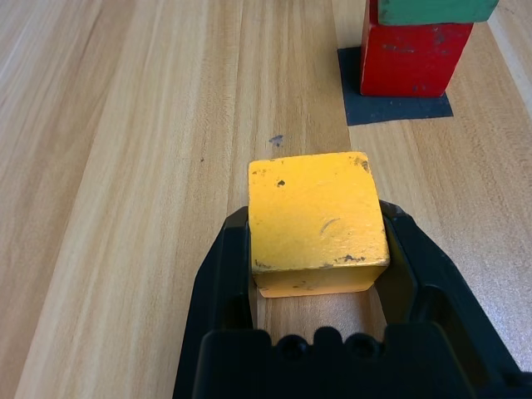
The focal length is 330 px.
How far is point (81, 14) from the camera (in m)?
0.242
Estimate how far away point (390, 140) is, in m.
0.153
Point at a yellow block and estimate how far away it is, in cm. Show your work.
Location: (316, 212)
Edge pixels: (249, 229), (382, 219)
Span in pixels = sqrt((382 - 249)**2 + (229 - 219)**2) = 133 px
Actual span ~ 3.9 cm
Depth = focal length * actual span / span in pixels = 330 * 3.9 / 133 = 9.7 cm
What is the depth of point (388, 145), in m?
0.152
